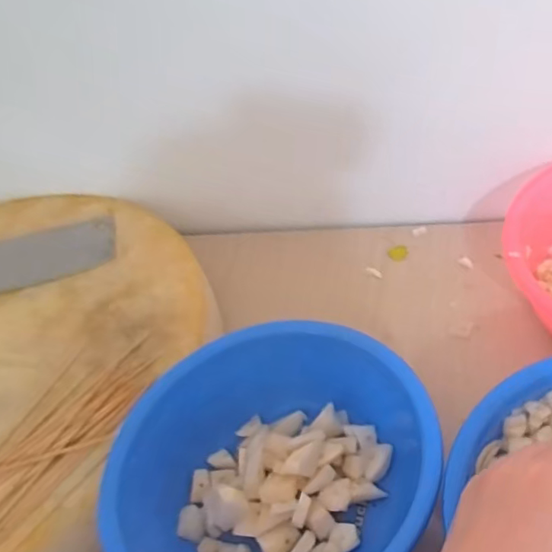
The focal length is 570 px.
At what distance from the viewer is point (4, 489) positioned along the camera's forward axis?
0.432 meters

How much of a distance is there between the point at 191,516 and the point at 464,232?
37.6 cm

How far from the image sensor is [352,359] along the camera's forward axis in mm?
419

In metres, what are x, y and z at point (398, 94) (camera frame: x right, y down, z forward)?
(0.193, -0.274, 0.896)

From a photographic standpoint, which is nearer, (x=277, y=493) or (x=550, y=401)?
(x=550, y=401)

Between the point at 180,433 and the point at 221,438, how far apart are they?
0.117 ft

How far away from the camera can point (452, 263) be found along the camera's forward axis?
552 mm

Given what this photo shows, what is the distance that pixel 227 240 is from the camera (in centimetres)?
66.6

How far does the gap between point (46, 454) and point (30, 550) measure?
6.9 centimetres

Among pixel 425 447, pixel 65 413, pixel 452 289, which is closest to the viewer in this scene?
pixel 425 447

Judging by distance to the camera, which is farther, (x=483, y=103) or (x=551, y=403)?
(x=483, y=103)

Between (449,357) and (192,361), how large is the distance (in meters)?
0.216

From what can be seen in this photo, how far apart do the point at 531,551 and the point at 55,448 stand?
35.0cm

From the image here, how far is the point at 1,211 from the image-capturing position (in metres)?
0.676

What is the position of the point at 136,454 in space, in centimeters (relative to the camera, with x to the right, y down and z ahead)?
(-9.7, 12.8, 41.7)

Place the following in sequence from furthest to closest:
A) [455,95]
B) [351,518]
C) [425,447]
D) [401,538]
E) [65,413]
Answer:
[455,95] > [65,413] > [351,518] > [425,447] > [401,538]

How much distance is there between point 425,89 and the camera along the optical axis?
0.898 meters

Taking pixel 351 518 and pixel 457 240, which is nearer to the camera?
pixel 351 518

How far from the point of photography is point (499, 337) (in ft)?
1.576

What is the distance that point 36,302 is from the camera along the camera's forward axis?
58.7 centimetres

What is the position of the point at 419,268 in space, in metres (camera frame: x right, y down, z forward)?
(0.145, -0.008, 0.562)

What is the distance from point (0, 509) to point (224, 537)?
0.153m

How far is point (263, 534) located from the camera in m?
0.396
